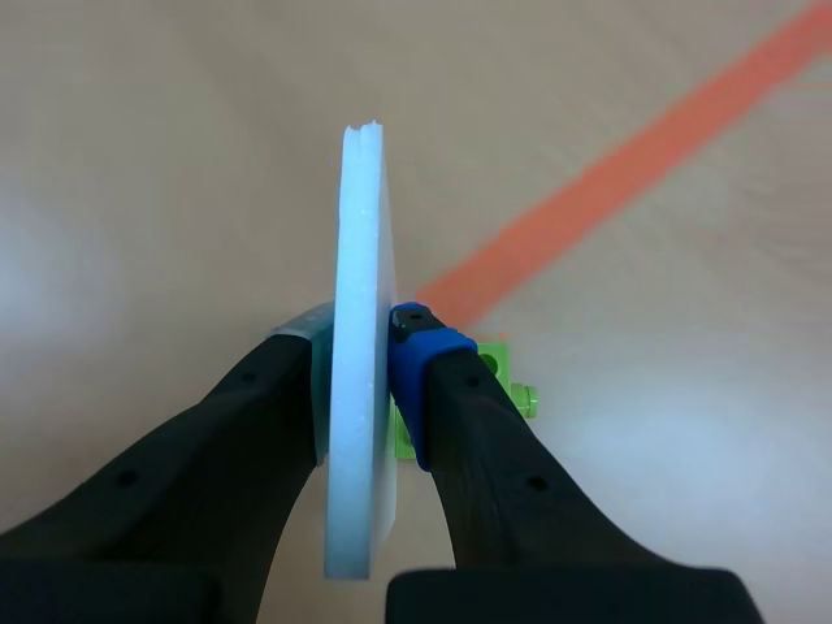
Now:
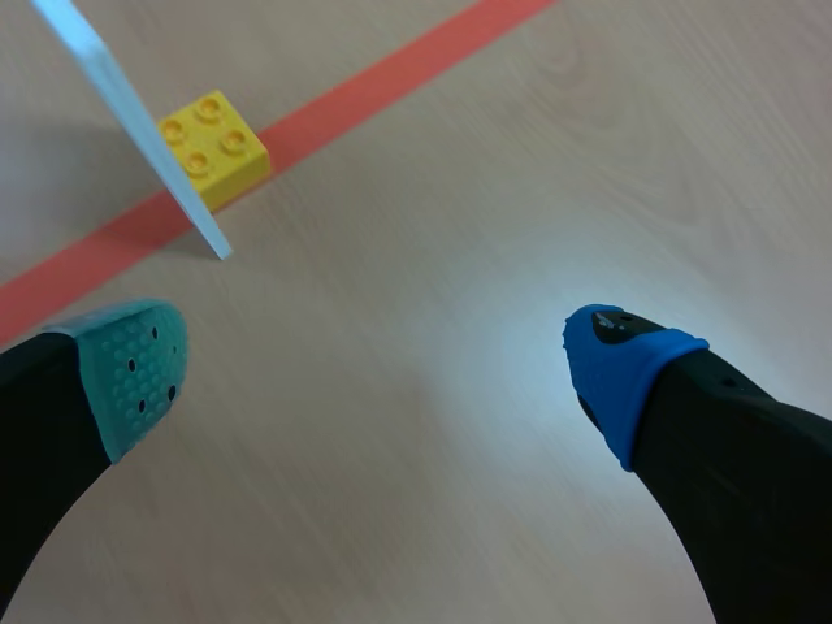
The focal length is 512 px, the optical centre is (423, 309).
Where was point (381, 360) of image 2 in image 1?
hidden
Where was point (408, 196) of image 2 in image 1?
[612, 358]
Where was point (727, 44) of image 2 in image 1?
out of view
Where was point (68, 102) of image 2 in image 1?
[205, 256]
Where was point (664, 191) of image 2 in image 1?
out of view
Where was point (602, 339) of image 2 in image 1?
on the gripper
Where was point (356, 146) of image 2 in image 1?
[543, 297]
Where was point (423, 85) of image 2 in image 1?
[610, 220]
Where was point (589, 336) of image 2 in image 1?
on the gripper
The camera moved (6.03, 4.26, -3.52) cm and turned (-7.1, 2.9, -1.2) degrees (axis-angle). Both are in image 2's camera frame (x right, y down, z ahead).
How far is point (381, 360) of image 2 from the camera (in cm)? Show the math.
Match in image 1: hidden, so can't triangulate
Depth ≈ 19.6 cm
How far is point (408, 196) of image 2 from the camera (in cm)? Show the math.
Match in image 1: (612, 358)
Lens distortion: small
Without the rotation = (612, 358) rotated by (7.1, -2.9, 1.2) degrees = (582, 298)
Shift in x = 582 − 408 = 174 px
Pixels from centre = 582 − 423 = 159 px
Depth = (focal length × move right − pixels from centre × move ahead) ÷ shift = (512 × 6.03 − 159 × (-3.52)) ÷ 174 = (3087.36 − (-559.68)) ÷ 174 = 3647.04 ÷ 174 = 21.0 cm
